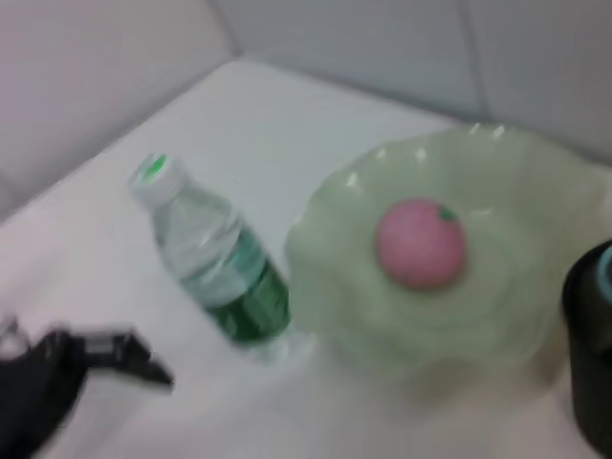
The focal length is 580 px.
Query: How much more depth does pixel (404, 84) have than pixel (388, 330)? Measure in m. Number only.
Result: 0.176
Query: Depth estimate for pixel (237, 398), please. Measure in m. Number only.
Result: 0.413
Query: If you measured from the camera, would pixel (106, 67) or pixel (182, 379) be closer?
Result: pixel (182, 379)
